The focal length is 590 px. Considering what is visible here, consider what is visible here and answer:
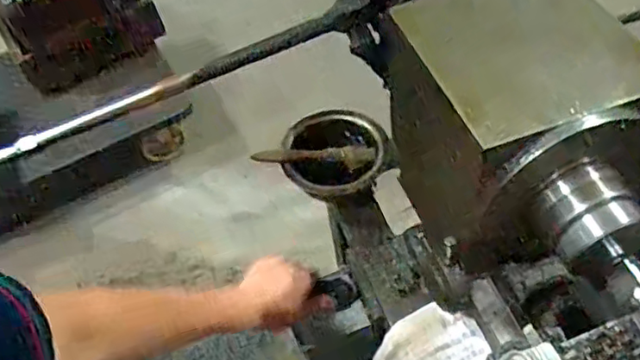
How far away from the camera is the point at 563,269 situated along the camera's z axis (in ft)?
1.767

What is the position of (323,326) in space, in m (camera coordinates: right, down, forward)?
(0.005, 0.176, 0.696)

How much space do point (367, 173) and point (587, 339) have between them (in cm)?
36.2

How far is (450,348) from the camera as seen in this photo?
59.0cm

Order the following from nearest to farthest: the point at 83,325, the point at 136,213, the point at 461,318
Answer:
the point at 83,325 < the point at 461,318 < the point at 136,213

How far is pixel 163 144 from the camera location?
680 millimetres

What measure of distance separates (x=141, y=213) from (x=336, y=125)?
26.6cm

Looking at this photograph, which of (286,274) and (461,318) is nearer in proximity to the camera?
(461,318)

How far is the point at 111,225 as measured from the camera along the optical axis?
670mm

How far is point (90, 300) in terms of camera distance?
440mm

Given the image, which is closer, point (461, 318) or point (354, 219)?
point (461, 318)

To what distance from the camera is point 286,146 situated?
2.510ft

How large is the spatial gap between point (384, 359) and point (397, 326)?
1.51 inches

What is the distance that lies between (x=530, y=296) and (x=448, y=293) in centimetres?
8.1

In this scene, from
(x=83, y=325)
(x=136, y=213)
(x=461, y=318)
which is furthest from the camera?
(x=136, y=213)

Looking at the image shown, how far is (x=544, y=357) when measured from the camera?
1.158 feet

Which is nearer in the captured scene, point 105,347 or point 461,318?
point 105,347

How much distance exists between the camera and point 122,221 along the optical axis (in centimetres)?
67.4

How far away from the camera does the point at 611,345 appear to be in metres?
0.393

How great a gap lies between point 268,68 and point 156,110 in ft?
0.422

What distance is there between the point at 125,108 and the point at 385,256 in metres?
0.338

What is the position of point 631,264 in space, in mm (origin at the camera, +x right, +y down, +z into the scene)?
(282, 77, 521)

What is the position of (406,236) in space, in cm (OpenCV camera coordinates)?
(10.5, 6.9, 70.3)
